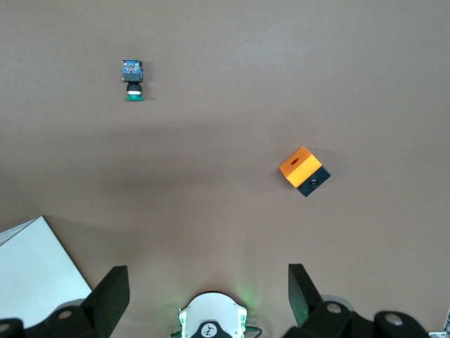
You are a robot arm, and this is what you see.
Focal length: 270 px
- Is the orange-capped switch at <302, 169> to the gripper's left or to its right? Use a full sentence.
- With the gripper as reference, the orange-capped switch at <302, 169> sits to the right.
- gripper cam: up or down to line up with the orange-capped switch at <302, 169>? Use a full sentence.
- In this camera frame, the fingers aim at the orange-capped switch at <302, 169> once they move up.
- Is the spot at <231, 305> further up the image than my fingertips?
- No.
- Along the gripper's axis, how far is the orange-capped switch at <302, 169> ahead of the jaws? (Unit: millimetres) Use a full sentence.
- To be level with the orange-capped switch at <302, 169>, the gripper must still advance 399 mm.
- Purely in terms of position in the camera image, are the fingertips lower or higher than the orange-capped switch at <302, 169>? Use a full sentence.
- In the camera image, the fingertips appear lower than the orange-capped switch at <302, 169>.
